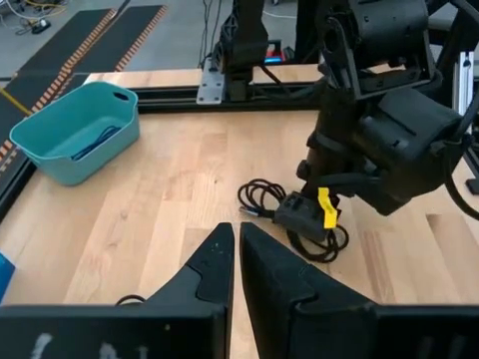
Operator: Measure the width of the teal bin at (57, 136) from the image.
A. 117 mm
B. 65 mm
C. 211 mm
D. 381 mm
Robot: C
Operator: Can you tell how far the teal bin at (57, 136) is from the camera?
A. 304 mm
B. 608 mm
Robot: B
